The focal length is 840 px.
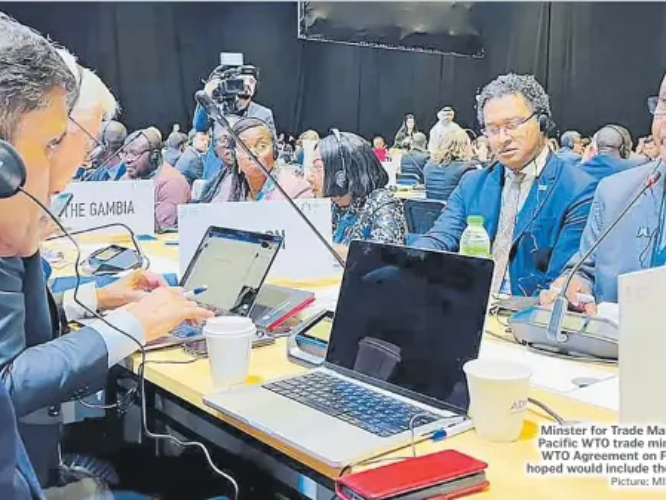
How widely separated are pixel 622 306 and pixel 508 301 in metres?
0.80

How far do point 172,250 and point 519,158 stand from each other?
3.57 feet

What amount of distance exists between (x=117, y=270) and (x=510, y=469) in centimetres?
161

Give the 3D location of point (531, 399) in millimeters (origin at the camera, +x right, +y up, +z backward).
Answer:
(270, -204, -1136)

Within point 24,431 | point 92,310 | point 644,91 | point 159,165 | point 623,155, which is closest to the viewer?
point 24,431

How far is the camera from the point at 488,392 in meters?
1.01

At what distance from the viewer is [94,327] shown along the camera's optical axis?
4.31ft

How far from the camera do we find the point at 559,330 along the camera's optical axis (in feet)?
4.46

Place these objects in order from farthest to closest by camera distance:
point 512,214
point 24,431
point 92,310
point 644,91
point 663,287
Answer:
1. point 644,91
2. point 512,214
3. point 92,310
4. point 24,431
5. point 663,287

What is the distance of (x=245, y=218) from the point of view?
2.00 meters

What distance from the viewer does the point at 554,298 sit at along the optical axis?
5.22 ft

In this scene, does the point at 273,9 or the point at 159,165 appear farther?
the point at 273,9

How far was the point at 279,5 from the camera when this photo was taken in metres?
8.98

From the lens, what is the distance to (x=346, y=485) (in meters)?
0.87

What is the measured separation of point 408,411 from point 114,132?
10.2 ft

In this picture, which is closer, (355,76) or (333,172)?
(333,172)

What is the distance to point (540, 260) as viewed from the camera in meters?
2.32

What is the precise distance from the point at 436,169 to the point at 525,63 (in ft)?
15.8

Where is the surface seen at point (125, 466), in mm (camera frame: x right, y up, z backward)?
(-347, -362, -1419)

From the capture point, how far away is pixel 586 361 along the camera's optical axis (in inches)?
52.8

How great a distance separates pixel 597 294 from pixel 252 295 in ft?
2.57

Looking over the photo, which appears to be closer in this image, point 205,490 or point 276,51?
point 205,490

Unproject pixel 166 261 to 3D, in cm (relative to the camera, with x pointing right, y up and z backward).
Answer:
(-47, -3, -238)
